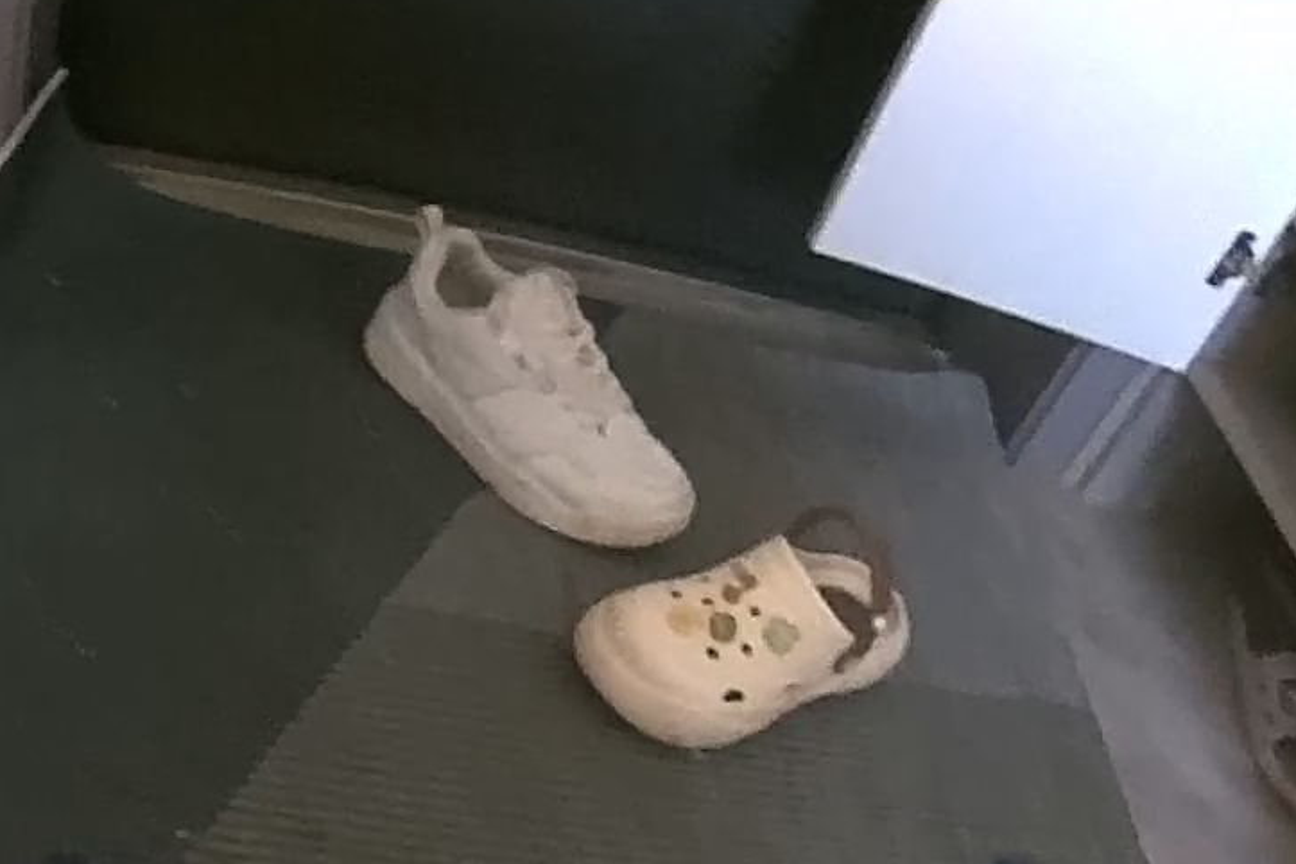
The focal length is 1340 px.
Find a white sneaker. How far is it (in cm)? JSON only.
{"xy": [492, 355], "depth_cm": 91.4}
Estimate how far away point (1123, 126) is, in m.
0.908
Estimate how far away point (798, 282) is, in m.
1.239
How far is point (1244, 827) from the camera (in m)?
0.968
